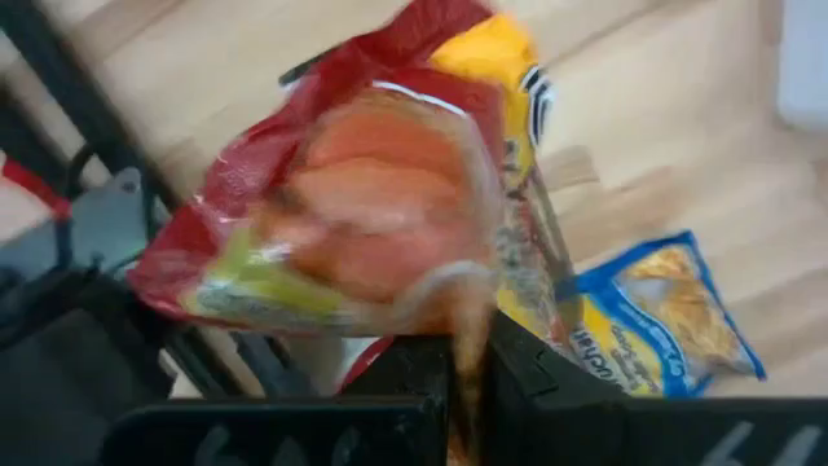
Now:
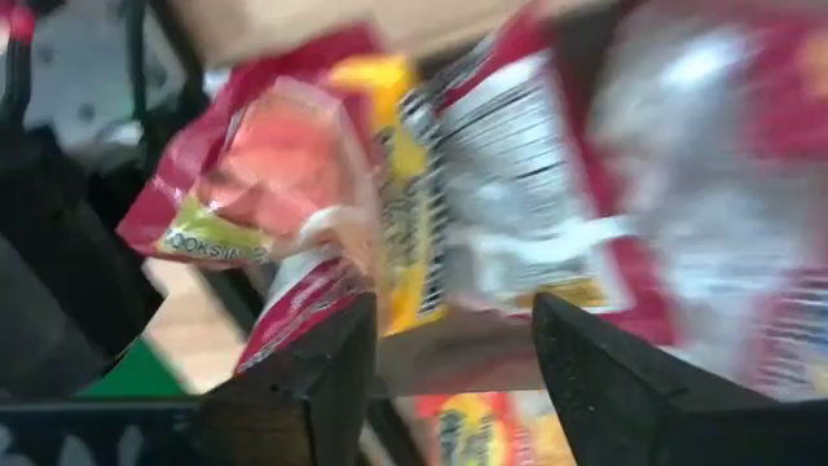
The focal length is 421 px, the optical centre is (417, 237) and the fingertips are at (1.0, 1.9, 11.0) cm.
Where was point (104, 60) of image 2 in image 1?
[116, 221]
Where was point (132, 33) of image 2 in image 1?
[144, 200]
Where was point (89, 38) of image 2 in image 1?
[106, 209]
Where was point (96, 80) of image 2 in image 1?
[109, 235]
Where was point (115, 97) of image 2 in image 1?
[126, 242]
